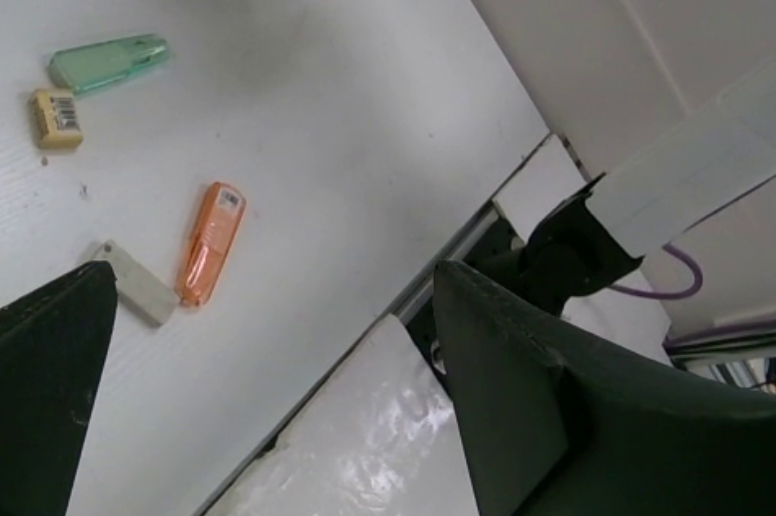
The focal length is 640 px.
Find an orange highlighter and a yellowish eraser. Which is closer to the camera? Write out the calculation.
Orange highlighter: pixel (222, 204), depth ~ 40.9 cm
Yellowish eraser: pixel (52, 106), depth ~ 35.8 cm
Comparison: 35.8 < 40.9
Answer: yellowish eraser
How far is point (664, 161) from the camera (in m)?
0.399
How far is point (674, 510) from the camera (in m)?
0.057
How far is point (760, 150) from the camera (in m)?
0.364
